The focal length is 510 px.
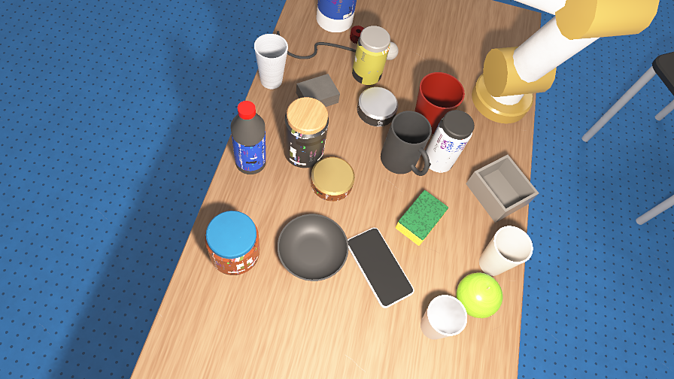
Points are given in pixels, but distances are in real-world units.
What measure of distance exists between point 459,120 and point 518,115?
233 millimetres

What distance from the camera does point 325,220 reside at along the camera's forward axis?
949mm

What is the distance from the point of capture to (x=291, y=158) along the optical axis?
998 mm

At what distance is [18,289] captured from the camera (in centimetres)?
154.6

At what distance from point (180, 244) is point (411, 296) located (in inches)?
38.81

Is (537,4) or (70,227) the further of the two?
(70,227)

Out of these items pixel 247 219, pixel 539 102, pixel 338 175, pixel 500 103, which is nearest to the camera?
pixel 247 219

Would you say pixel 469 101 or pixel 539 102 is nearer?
pixel 469 101

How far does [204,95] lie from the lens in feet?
6.387

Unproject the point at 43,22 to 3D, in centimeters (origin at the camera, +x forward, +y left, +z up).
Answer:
(202.1, 116.7, 66.5)

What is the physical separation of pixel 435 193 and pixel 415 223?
106 millimetres

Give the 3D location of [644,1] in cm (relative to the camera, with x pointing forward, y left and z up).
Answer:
(76.7, -46.3, 28.4)

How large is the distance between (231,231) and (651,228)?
5.615 ft

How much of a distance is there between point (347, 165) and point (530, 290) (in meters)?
1.048

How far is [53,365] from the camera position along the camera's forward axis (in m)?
1.462

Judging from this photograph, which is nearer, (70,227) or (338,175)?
(338,175)

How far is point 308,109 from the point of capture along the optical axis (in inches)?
36.39

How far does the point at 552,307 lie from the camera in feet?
5.608

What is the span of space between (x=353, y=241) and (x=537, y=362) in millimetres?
1010

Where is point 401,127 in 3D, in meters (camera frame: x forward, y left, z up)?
(1.021, -0.129, 0.125)

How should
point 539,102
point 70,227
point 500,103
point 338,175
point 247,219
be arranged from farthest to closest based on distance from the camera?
point 539,102
point 70,227
point 500,103
point 338,175
point 247,219

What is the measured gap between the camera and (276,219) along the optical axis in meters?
0.965

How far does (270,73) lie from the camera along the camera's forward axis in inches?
41.30
